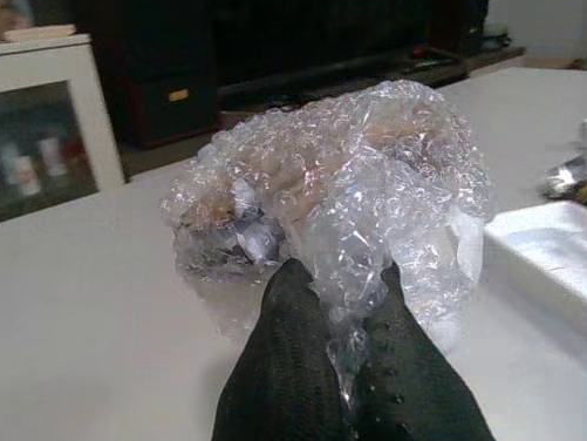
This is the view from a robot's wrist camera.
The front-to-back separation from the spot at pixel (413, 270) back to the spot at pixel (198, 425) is 16.8 cm.
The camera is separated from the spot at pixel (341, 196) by 9.8 cm.
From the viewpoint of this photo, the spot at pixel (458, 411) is 6.1 cm away.
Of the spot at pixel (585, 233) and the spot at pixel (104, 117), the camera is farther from the spot at pixel (104, 117).
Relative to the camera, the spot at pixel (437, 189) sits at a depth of 12.1 cm.
